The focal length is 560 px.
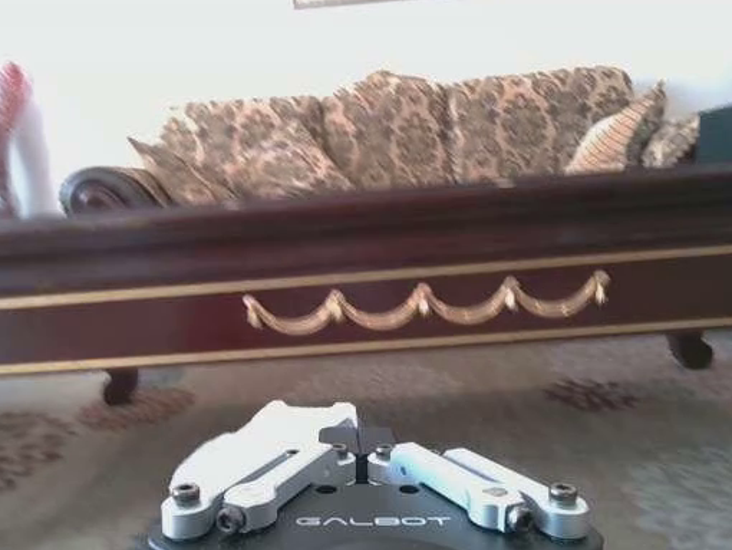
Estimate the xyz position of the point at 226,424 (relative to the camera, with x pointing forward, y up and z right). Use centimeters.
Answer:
(127.3, -34.8, -32.6)

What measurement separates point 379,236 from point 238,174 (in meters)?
1.651

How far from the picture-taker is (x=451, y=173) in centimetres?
238.3

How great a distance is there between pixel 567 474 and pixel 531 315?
40.6 centimetres

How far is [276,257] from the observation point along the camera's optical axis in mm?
697

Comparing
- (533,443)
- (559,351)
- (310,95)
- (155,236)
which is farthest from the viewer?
(310,95)

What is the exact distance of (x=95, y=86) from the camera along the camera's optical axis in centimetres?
264.9

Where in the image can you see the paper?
[250,440]

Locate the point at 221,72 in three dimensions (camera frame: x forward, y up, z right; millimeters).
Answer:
(2654, 953, -682)

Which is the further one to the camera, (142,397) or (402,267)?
(142,397)

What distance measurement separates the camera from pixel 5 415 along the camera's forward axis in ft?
4.593

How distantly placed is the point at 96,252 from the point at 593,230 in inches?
24.09

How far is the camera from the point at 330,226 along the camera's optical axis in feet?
2.241

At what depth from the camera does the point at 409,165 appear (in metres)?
2.394

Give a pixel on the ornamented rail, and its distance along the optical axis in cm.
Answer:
(421,306), 71.6 cm

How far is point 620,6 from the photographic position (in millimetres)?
2633

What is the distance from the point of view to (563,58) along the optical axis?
2.662m

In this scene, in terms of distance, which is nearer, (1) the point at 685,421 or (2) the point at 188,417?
(1) the point at 685,421

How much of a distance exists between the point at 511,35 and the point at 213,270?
93.83 inches
